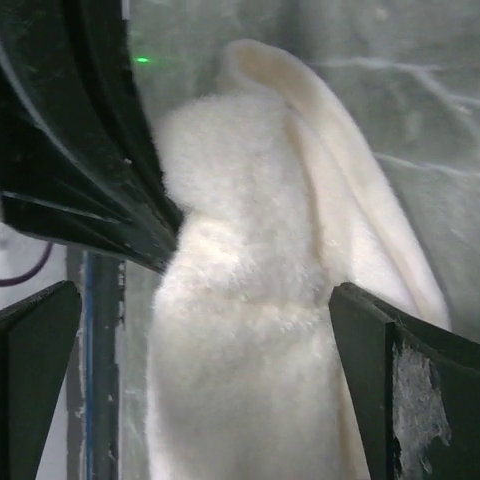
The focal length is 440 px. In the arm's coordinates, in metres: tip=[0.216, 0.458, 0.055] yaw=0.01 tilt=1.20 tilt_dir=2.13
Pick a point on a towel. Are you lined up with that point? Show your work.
Towel: pixel (295, 225)
Where the gripper would land, going straight down: (296, 287)
Offset right in the picture: about 0.023 m
Offset up in the picture: about 0.023 m
Picture right, in the arm's axes = (cos(yaw), sin(yaw)) = (cos(0.01), sin(0.01)) = (1.000, 0.010)
Picture up, in the arm's axes = (-sin(yaw), cos(yaw)) = (-0.010, 1.000)
Move = offset right * picture right + offset up * picture up = 0.023 * (1.000, 0.010) + 0.023 * (-0.010, 1.000) = (0.023, 0.023) m
New position = tip + move = (0.216, 0.458) + (0.023, 0.023) = (0.239, 0.481) m
Length of the move = sqrt(0.023^2 + 0.023^2) = 0.033 m
Lined up (within 0.02 m)? 0.033 >= 0.02, so no
